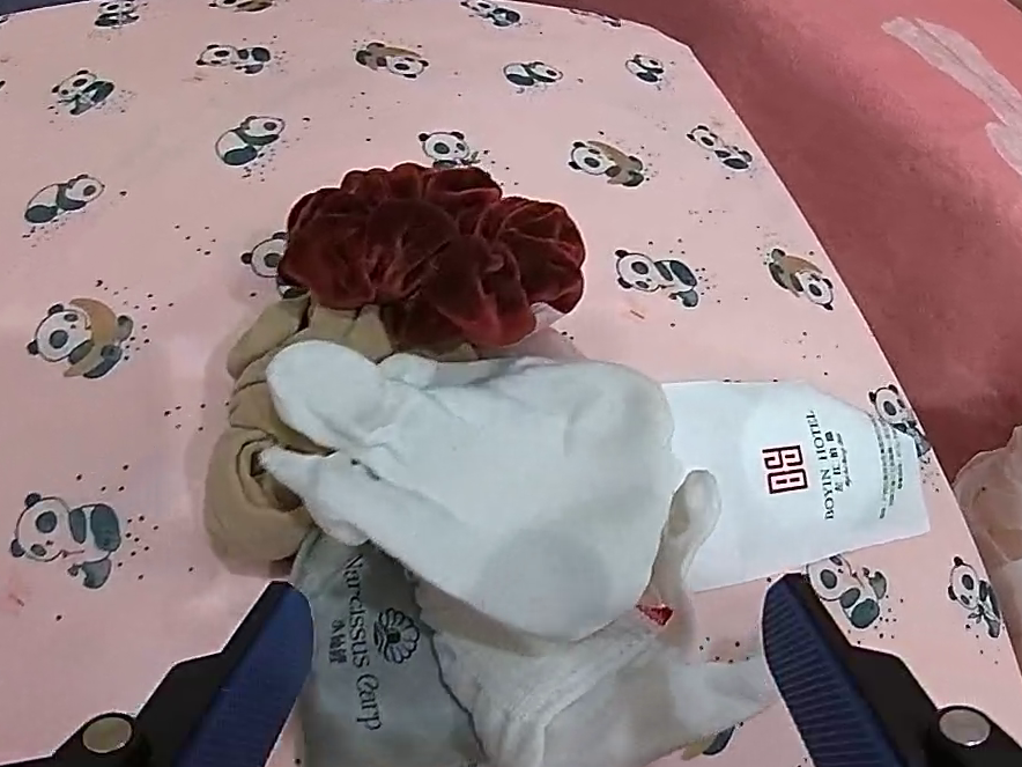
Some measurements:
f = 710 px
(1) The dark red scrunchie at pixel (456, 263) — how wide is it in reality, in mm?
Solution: 78
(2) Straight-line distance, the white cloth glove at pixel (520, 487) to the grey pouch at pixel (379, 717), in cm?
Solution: 6.9
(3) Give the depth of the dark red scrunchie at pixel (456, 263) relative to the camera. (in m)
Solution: 0.172
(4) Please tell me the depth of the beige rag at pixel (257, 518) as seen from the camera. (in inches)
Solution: 5.9
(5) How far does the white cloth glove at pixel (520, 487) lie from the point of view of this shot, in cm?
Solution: 16.6
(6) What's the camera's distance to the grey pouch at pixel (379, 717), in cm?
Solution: 16.3
